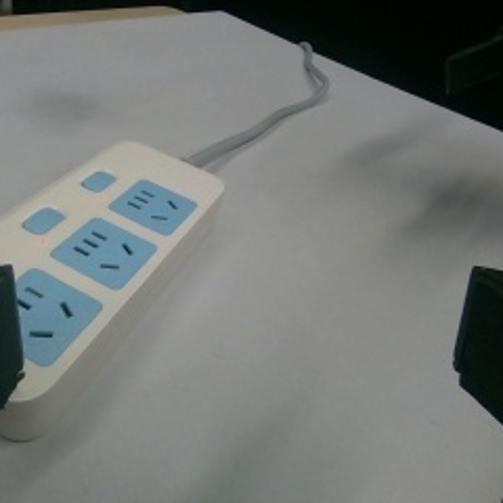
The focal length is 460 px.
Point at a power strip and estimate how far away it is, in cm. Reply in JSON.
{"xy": [95, 242], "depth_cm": 20.0}
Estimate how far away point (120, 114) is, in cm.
35.4
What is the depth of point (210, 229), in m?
0.26
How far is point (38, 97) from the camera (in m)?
0.35
